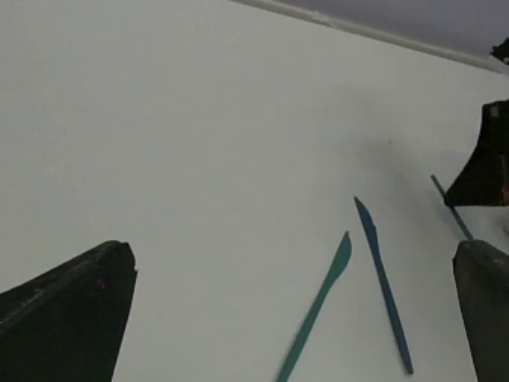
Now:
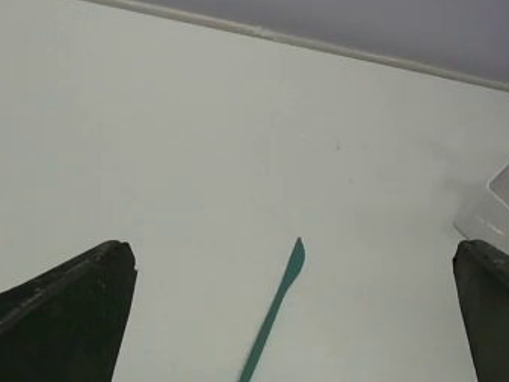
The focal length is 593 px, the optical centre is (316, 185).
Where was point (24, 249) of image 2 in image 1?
[77, 227]
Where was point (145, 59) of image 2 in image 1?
[204, 41]
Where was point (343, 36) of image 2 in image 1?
[403, 26]
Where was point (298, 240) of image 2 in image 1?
[345, 235]
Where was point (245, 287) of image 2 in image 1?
[290, 280]
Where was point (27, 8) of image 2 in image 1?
out of view
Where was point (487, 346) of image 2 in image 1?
on the gripper
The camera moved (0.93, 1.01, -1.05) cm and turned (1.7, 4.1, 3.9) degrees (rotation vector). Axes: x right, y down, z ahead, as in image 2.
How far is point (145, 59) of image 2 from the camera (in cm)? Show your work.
In image 1: (204, 41)
Lens distortion: small
Without the rotation = (204, 41) rotated by (-1.7, -4.1, -3.9) degrees = (151, 67)
Disparity in y = 67 - 59 = 8 px, too small to triangulate
Depth by eye ≈ 66.6 cm
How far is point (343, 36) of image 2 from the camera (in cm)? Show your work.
In image 1: (403, 26)
Lens distortion: small
Without the rotation = (403, 26) rotated by (-1.7, -4.1, -3.9) degrees = (349, 42)
Disparity in x = 349 - 343 = 6 px, too small to triangulate
Depth by eye ≈ 89.7 cm
